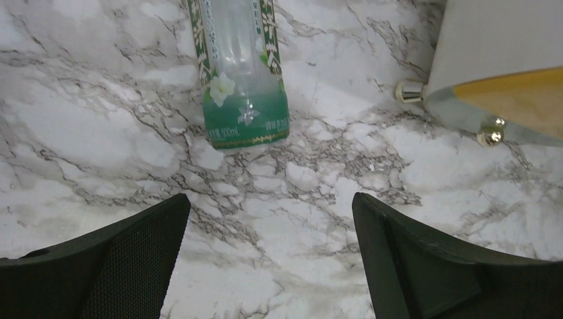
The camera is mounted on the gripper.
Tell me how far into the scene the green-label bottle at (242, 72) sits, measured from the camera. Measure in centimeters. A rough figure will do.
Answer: 19
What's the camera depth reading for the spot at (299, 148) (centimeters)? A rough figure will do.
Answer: 28
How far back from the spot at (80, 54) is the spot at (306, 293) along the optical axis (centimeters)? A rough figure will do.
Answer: 10
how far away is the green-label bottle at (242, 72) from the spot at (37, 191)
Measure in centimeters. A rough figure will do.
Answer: 18
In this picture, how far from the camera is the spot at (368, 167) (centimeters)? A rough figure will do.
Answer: 31
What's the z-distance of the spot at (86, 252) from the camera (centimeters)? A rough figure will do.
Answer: 8
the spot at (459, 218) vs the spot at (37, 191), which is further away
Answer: spot at (459, 218)
